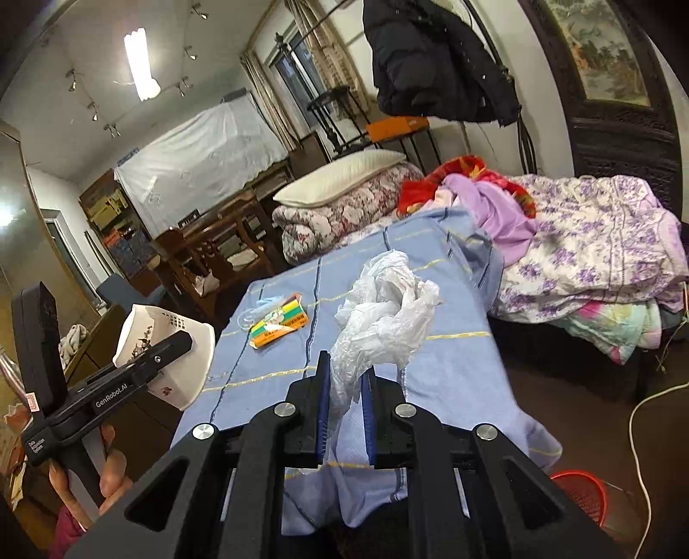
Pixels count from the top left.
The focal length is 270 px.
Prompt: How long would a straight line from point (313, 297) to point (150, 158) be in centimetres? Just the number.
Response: 321.0

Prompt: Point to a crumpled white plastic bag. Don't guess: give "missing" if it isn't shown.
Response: (388, 309)

